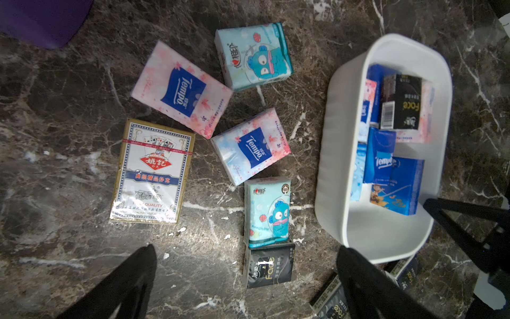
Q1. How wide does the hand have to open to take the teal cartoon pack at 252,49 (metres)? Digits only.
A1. 0.073

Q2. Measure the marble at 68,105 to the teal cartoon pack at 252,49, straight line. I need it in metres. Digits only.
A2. 0.172

